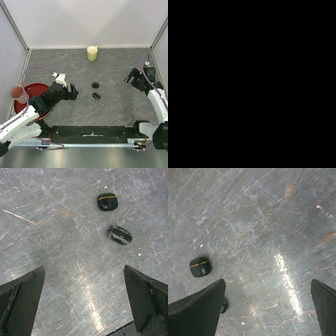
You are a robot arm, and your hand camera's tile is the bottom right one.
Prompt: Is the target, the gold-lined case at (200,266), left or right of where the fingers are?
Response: Left.

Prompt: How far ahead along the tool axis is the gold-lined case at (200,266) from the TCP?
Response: About 129 mm.

